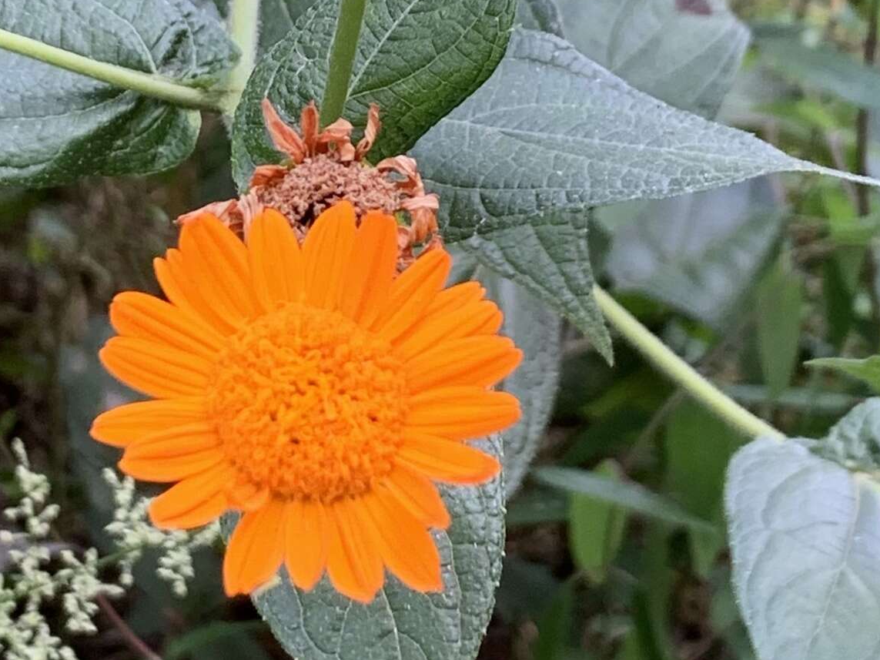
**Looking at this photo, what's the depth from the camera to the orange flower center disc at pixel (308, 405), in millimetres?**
Around 261mm.

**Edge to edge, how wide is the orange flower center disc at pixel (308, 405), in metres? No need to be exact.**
Approximately 0.02m.

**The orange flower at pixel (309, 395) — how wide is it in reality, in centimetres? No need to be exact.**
5cm or so.

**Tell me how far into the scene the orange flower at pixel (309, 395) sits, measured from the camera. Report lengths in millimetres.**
That's 263mm.

